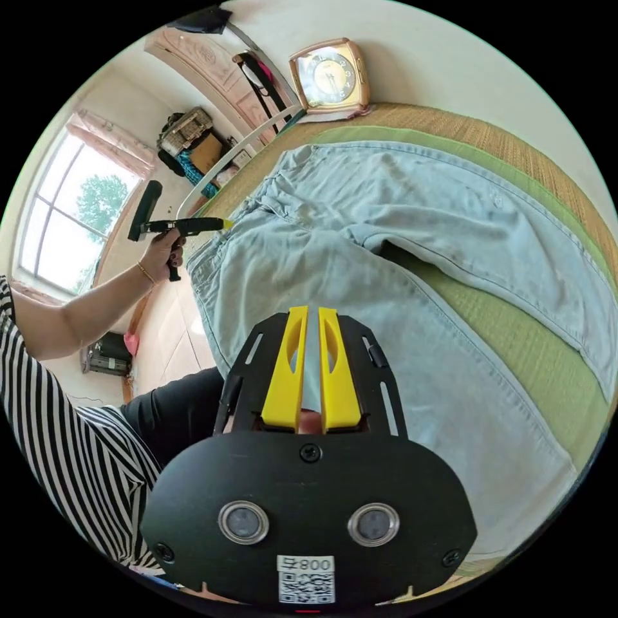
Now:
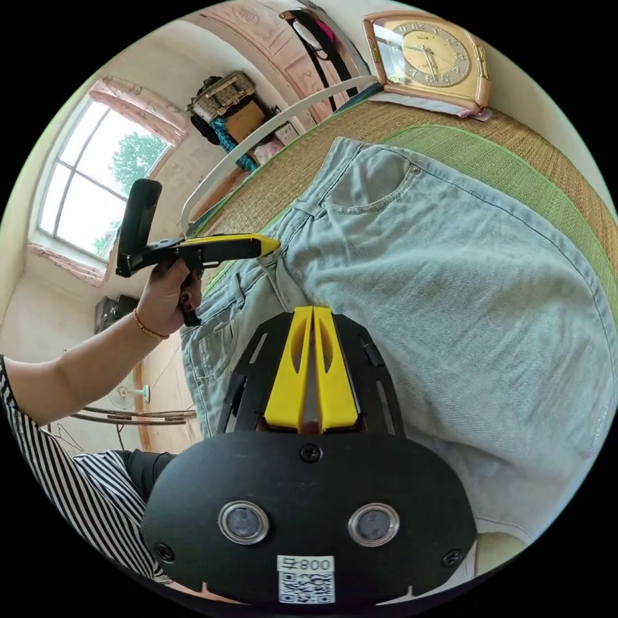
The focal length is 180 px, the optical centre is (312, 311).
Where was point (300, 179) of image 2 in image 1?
[260, 177]
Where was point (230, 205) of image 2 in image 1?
[216, 202]
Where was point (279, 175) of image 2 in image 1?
[247, 178]
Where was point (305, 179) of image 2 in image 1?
[262, 176]
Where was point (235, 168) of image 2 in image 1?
[201, 196]
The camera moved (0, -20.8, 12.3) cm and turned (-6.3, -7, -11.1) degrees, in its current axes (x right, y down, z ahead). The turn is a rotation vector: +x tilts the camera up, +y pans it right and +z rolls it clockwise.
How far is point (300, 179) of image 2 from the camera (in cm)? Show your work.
Same point in image 1: (260, 177)
Lens distortion: too large to triangulate
Estimated depth ≈ 22.4 cm
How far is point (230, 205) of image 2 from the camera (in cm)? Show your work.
Same point in image 1: (216, 202)
Lens distortion: too large to triangulate
Estimated depth ≈ 30.2 cm
